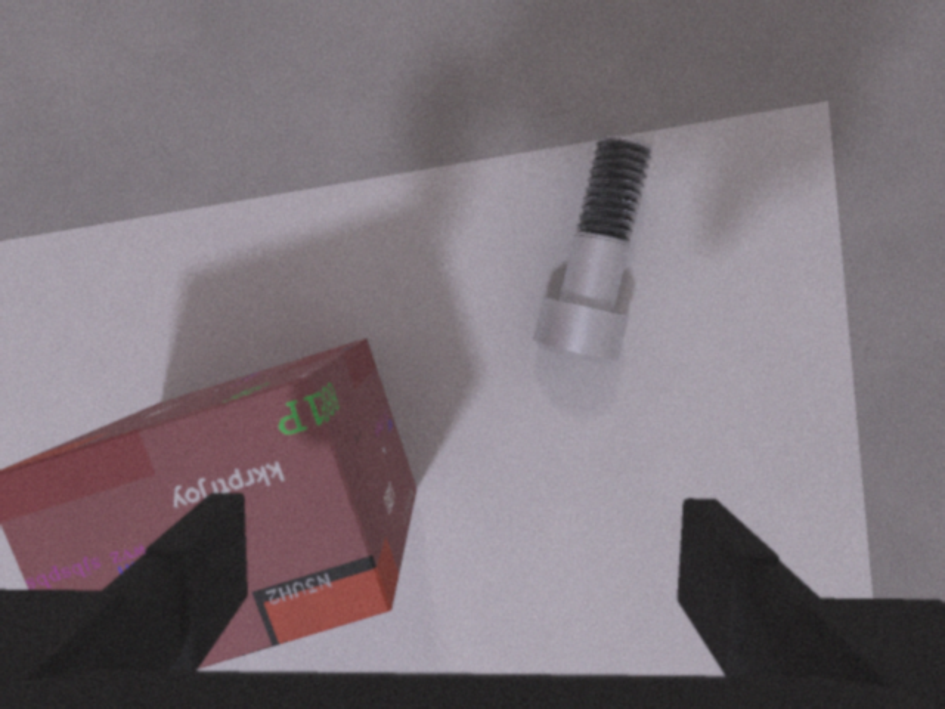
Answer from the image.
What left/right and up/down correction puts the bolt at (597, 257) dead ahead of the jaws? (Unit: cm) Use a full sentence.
The lateral and vertical move bringing the gripper in line with the bolt at (597, 257) is 4.4 centimetres to the right and 5.6 centimetres up.
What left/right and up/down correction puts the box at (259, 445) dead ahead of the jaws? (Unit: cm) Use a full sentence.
The lateral and vertical move bringing the gripper in line with the box at (259, 445) is 4.9 centimetres to the left and 1.0 centimetres up.
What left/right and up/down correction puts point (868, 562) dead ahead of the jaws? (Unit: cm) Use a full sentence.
The lateral and vertical move bringing the gripper in line with point (868, 562) is 16.3 centimetres to the right and 6.5 centimetres down.
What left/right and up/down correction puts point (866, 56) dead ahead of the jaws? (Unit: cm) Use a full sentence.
The lateral and vertical move bringing the gripper in line with point (866, 56) is 14.6 centimetres to the right and 12.9 centimetres up.
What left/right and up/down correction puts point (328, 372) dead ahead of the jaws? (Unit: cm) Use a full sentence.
The lateral and vertical move bringing the gripper in line with point (328, 372) is 3.6 centimetres to the left and 2.4 centimetres up.
